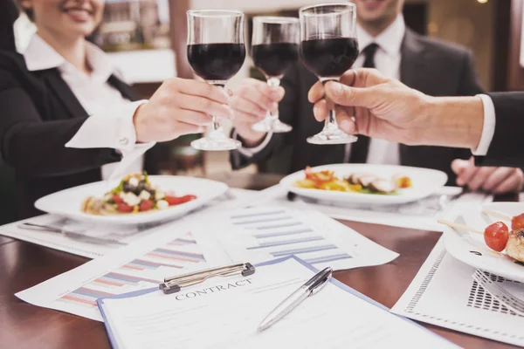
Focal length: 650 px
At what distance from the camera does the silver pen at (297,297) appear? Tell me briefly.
Maybe 611 millimeters.
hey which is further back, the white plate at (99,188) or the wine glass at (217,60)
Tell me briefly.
My answer is the white plate.
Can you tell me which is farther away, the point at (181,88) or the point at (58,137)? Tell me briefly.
My answer is the point at (58,137).
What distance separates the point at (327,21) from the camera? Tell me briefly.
798 millimeters, roughly.
